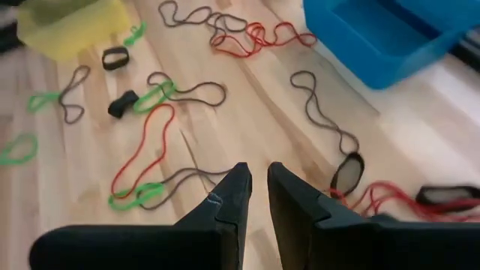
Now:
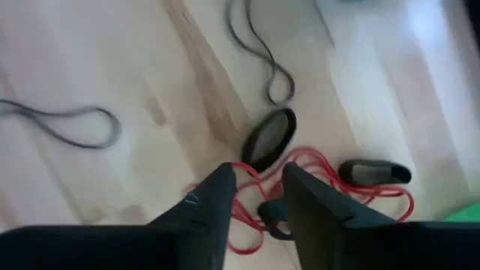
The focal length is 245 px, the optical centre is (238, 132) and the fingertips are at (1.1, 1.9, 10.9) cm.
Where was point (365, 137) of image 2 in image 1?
[431, 170]
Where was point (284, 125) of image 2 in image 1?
[358, 167]
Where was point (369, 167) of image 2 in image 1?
[441, 189]
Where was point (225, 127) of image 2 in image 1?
[315, 172]
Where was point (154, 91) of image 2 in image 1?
[268, 155]
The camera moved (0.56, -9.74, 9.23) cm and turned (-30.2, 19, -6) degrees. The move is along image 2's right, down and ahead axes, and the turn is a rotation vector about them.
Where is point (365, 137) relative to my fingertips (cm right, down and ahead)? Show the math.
In image 1: (431, 170)
Lens distortion: small
Without the rotation = (431, 170) rotated by (30.2, -19, 6) degrees = (330, 54)
Parallax in y = 54 - 137 = -83 px
Pixels from centre = 54 - 132 = -78 px
Depth = (focal length * move down - pixels from centre * move ahead) / parallax = (245 * (-9.74) - (-78) * 9.23) / (-83) = (-2386.3 - (-719.94)) / (-83) = -1666.36 / (-83) = 20.1 cm
Right of the camera = (x - centre x) * depth / focal length = (365 - 238) * 20.1 / 245 = 10.4 cm
Down from the camera = (y - centre y) * depth / focal length = (137 - 132) * 20.1 / 245 = 0.4 cm
Offset = (right, down, depth) - fingertips = (10.4, 0.4, 20.1) - (1.1, 1.9, 10.9) = (9.3, -1.5, 9.2) cm
Would closing now pinch that exact spot? no
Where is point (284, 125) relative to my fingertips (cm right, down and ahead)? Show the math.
In image 1: (358, 167)
Lens distortion: small
Without the rotation = (358, 167) rotated by (30.2, -19, 6) degrees = (274, 43)
Parallax in y = 43 - 125 = -82 px
Pixels from centre = 43 - 132 = -89 px
Depth = (focal length * move down - pixels from centre * move ahead) / parallax = (245 * (-9.74) - (-89) * 9.23) / (-82) = (-2386.3 - (-821.47)) / (-82) = -1564.83 / (-82) = 19.1 cm
Right of the camera = (x - centre x) * depth / focal length = (284 - 238) * 19.1 / 245 = 3.6 cm
Down from the camera = (y - centre y) * depth / focal length = (125 - 132) * 19.1 / 245 = -0.5 cm
Offset = (right, down, depth) - fingertips = (3.6, -0.5, 19.1) - (1.1, 1.9, 10.9) = (2.5, -2.4, 8.2) cm
Would closing now pinch that exact spot? no
